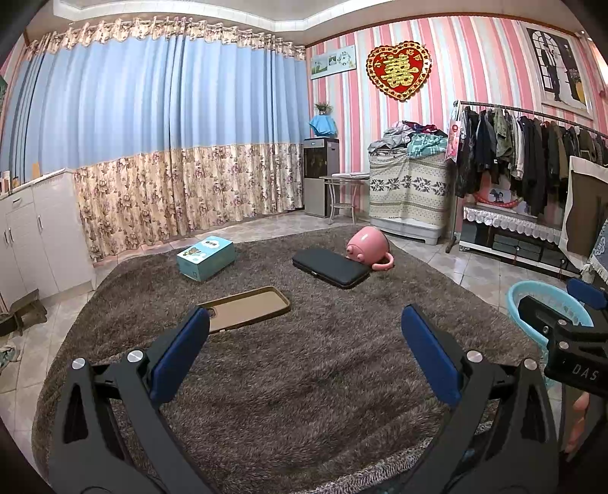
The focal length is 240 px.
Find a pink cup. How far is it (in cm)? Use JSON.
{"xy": [368, 247], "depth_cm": 45.1}
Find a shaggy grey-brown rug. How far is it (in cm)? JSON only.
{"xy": [317, 396], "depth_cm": 19.9}
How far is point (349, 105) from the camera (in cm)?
257.8
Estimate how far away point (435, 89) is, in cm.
179.2
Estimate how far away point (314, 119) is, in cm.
272.5
